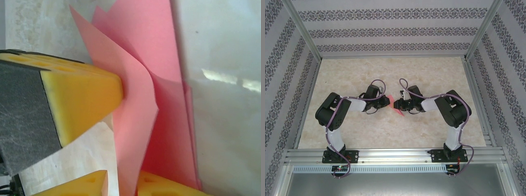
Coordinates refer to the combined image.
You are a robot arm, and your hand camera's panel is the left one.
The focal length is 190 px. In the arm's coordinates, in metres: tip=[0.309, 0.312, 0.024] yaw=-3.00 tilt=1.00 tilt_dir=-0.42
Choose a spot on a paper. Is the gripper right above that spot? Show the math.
Paper: at (143, 85)
Where the gripper would land: (120, 178)
Error right in the picture ≈ 0.010 m
Error up in the picture ≈ 0.045 m
Picture right, in the arm's axes = (cos(yaw), sin(yaw)) = (cos(-3.00), sin(-3.00)) = (-0.990, -0.141)
Picture up, in the arm's axes = (-sin(yaw), cos(yaw)) = (0.141, -0.990)
Move = error right * picture right + error up * picture up = 0.010 * (-0.990, -0.141) + 0.045 * (0.141, -0.990) = (-0.004, -0.046) m
Goal = tip + move = (0.309, 0.312) + (-0.004, -0.046) = (0.305, 0.266) m
Distance to move = sqrt((-0.004)^2 + (-0.046)^2) = 0.046 m
Lined up (within 0.02 m)? 0.046 >= 0.02, so no
